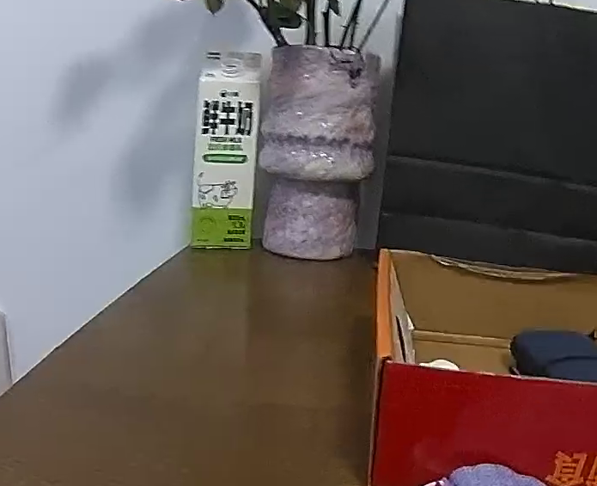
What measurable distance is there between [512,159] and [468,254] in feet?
0.387

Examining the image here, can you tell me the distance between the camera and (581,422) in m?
0.269

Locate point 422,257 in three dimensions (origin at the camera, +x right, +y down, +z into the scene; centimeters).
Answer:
(9.6, 1.1, 49.3)

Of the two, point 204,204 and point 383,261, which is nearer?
point 383,261

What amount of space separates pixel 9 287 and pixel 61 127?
266 mm

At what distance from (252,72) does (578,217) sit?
40.9 centimetres

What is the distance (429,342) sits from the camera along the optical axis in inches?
19.58

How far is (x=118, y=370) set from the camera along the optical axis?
1.403 ft

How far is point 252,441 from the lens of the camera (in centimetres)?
34.7

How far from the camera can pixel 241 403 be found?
1.280 ft

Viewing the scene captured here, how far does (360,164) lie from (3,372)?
2.247ft

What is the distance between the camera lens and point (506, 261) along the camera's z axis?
697 mm

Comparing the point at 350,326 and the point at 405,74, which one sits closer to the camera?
the point at 350,326

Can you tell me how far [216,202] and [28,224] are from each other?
35.4 cm

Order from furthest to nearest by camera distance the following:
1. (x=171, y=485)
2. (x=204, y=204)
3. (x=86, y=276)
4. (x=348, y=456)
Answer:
(x=86, y=276) → (x=204, y=204) → (x=348, y=456) → (x=171, y=485)

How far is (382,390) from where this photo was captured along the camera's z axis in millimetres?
281

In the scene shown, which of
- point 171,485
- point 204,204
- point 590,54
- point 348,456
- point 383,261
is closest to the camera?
point 171,485

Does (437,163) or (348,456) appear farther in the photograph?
(437,163)

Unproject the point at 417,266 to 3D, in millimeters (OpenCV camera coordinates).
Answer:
(93, 18, 495)

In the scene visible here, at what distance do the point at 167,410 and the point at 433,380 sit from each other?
0.582 ft

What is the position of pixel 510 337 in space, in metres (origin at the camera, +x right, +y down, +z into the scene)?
(0.171, 0.075, 0.495)

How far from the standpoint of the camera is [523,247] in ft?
2.271

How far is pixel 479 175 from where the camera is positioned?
0.691 m
